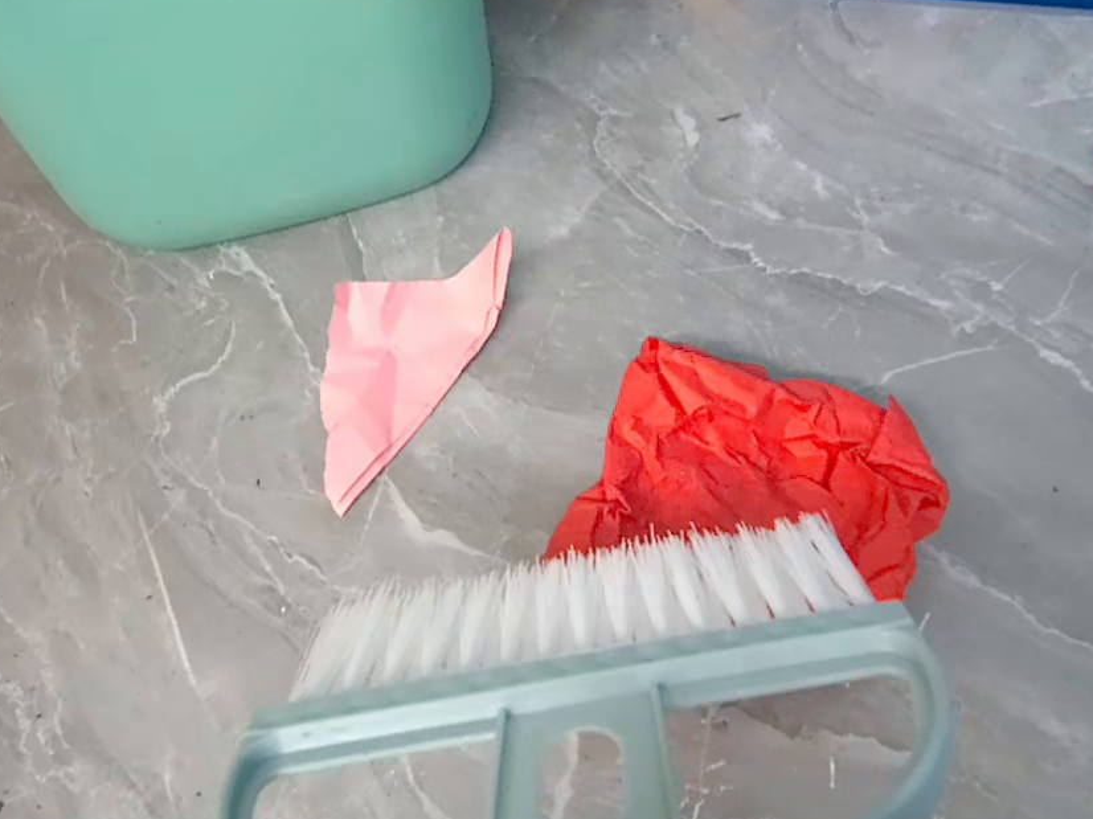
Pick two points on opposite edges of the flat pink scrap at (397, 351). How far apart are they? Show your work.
Actual size: about 5.3 cm
Opposite edges: (334, 303), (449, 391)
Size in the image = sqrt((449 - 334)^2 + (391 - 303)^2) = 145 px
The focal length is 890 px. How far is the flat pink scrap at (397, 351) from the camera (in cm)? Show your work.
Depth = focal length * actual size / size in the image = 890 * 5.3 / 145 = 32.5 cm
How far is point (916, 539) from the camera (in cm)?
26.4
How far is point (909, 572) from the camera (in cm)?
24.5
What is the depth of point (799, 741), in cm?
24.4
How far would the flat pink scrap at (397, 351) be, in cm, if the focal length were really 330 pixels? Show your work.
Depth = focal length * actual size / size in the image = 330 * 5.3 / 145 = 12.1 cm
